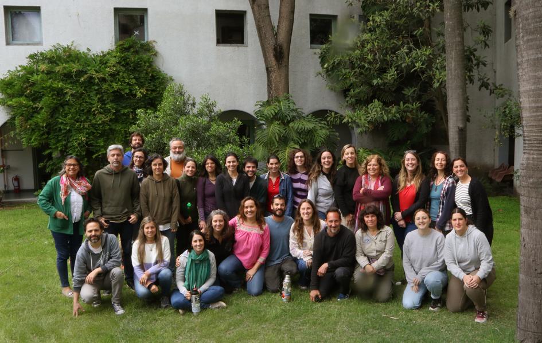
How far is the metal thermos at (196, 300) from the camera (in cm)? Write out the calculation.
Edges: (194, 288), (196, 315)
Physical size across the line of sight ~ 30.6 cm
Size in the image = sqrt((196 - 194)**2 + (315 - 288)**2) = 27 px
Focal length ~ 520 px
Distance from the camera = focal length * physical size / size in the image = 520 * 30.6 / 27 = 589.3 cm
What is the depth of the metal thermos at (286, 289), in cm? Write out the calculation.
Edges: (287, 274), (285, 301)
Physical size across the line of sight ~ 33.5 cm
Size in the image = sqrt((287 - 285)**2 + (301 - 274)**2) = 27 px
Distance from the camera = focal length * physical size / size in the image = 520 * 33.5 / 27 = 645.2 cm
